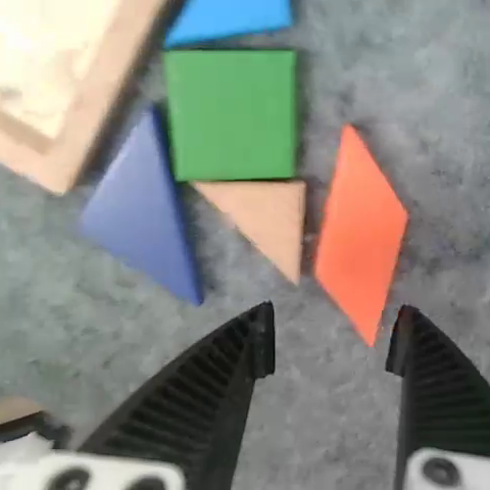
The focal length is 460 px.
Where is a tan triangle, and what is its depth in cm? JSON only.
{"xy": [264, 219], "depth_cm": 14.6}
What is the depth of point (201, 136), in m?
0.135
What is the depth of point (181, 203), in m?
0.147
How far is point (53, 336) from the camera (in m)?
0.170
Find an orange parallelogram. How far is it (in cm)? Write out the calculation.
Position in the image: (358, 246)
Edges: (319, 226), (401, 245)
Size in the image = sqrt((401 - 319)^2 + (245 - 226)^2) = 84 px
Real size: about 2.7 cm
Distance = focal length * real size / size in the image = 460 * 2.7 / 84 = 14.8 cm
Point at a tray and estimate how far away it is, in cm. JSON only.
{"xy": [36, 112], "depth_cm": 13.7}
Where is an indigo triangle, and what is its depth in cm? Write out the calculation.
Position in the image: (142, 219)
Edges: (82, 228), (182, 203)
Size in the image = sqrt((182 - 82)^2 + (228 - 203)^2) = 103 px
Real size: about 3.2 cm
Distance = focal length * real size / size in the image = 460 * 3.2 / 103 = 14.3 cm
